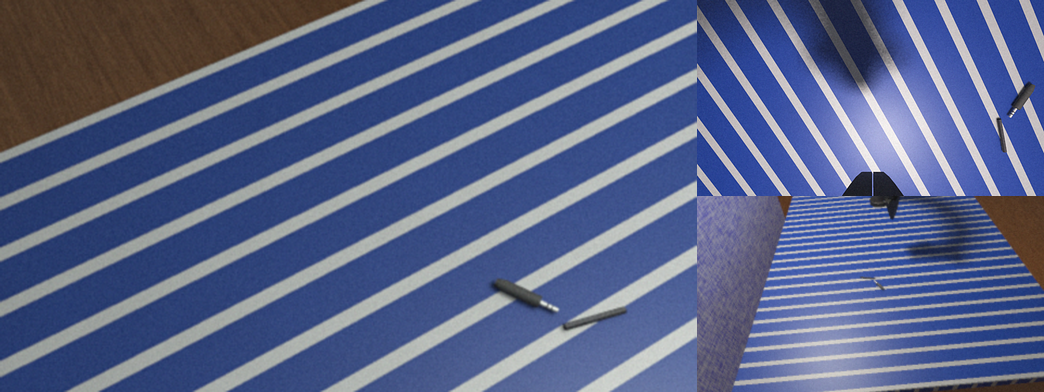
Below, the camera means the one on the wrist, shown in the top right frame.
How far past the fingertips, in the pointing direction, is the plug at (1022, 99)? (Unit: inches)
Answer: The approach depth from the fingertips to the plug at (1022, 99) is about 4.3 inches.
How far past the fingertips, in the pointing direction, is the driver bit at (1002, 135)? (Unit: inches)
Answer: The approach depth from the fingertips to the driver bit at (1002, 135) is about 4.5 inches.
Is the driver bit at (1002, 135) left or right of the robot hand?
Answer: Relative to my fingers, the driver bit at (1002, 135) is on my right.
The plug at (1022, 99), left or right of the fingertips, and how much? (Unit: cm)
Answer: Measured left/right from the fingertips, the plug at (1022, 99) sits 19.2 centimetres to the right.
